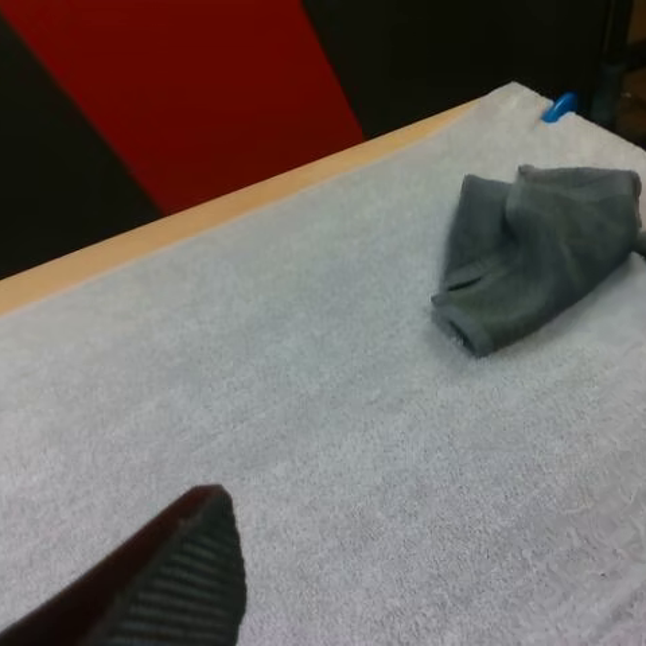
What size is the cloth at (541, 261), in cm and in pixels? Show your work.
True span ≈ 12.7 cm
Endpoints: (446, 258), (618, 265)
Span in pixels = √((618 - 446)² + (265 - 258)²) = 172 px
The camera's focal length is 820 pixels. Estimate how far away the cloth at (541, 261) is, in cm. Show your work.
Depth = focal length · true span / span in pixels = 820 · 12.7 / 172 = 60.5 cm
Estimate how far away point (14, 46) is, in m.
0.76
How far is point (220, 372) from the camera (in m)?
0.53
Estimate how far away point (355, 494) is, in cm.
46.2
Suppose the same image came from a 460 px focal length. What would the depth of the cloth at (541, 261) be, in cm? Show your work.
Depth = focal length · true span / span in pixels = 460 · 12.7 / 172 = 34.0 cm
